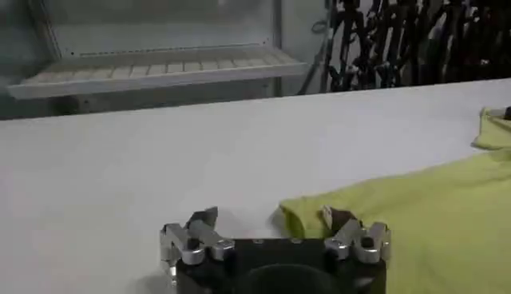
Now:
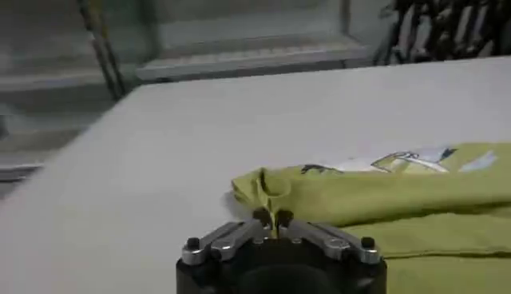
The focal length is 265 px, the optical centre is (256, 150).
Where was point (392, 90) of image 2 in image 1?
[345, 129]
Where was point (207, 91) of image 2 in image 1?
[88, 132]
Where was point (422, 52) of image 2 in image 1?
[355, 70]
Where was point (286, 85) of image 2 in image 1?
[207, 121]
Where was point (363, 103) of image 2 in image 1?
[313, 153]
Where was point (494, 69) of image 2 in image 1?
[443, 98]
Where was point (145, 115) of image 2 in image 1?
out of view
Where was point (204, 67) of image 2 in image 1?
[111, 84]
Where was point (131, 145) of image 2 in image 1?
out of view
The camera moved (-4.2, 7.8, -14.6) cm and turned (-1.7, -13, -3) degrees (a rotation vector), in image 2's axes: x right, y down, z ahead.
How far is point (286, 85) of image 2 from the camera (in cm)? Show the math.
Match in image 1: (207, 121)
Lens distortion: small
Without the rotation = (207, 121) rotated by (1.7, 13, 3) degrees = (269, 113)
Shift in y = 113 - 85 = 28 px
Pixels from centre = 113 - 150 = -37 px
Depth = (focal length · move down - pixels from centre · move ahead) / shift = (265 · 7.8 - (-37) · (-14.6)) / 28 = (2067 - 540.2) / 28 = 1526.8 / 28 = 54.5 cm
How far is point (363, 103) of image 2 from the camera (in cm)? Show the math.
Match in image 1: (313, 153)
Lens distortion: small
Without the rotation = (313, 153) rotated by (1.7, 13, 3) degrees = (380, 150)
Shift in y = 150 - 103 = 47 px
Pixels from centre = 150 - 150 = 0 px
Depth = (focal length · move down - pixels from centre · move ahead) / shift = (265 · 7.8 - 0 · (-14.6)) / 47 = (2067 - 0) / 47 = 2067 / 47 = 44.0 cm
